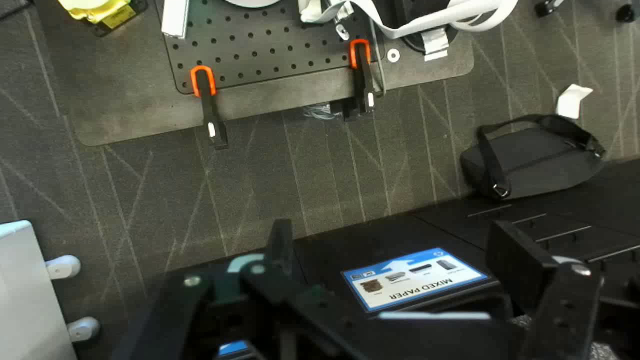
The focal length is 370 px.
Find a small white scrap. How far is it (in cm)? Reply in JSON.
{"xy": [574, 101], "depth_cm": 149.2}
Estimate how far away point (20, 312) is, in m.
1.055
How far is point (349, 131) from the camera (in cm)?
135.1
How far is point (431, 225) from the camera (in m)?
1.199
